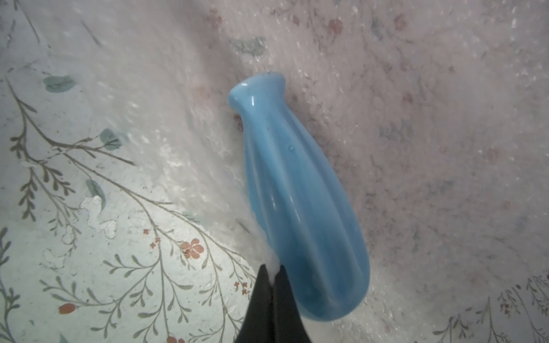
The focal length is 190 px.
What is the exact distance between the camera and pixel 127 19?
4.97 inches

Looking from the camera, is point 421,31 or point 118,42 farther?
point 421,31

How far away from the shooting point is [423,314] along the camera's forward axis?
0.173 m

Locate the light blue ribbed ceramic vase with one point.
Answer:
(296, 193)

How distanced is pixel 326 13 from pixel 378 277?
20.3 cm

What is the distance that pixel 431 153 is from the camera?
16.2cm

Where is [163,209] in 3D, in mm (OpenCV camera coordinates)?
(-78, 28, 138)

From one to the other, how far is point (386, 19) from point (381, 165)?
0.350ft

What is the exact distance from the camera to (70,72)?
12.4 cm

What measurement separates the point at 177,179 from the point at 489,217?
272 millimetres

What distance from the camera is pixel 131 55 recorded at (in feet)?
0.420

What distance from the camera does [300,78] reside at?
0.472 ft

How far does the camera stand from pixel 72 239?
0.131 meters

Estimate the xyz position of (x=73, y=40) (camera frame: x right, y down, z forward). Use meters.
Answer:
(-0.129, -0.077, 0.123)

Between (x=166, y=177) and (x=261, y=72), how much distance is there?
0.098 metres

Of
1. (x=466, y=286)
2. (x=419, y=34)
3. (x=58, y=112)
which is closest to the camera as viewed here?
(x=58, y=112)

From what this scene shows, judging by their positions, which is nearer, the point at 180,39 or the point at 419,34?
the point at 180,39

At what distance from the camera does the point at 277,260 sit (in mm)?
102
